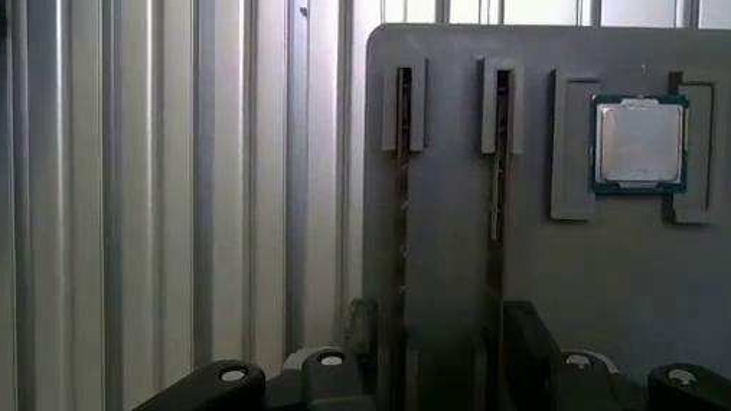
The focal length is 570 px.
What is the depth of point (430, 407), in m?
0.232
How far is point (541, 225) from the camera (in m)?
0.228
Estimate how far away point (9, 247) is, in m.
0.246
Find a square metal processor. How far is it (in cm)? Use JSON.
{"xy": [638, 147], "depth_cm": 21.3}
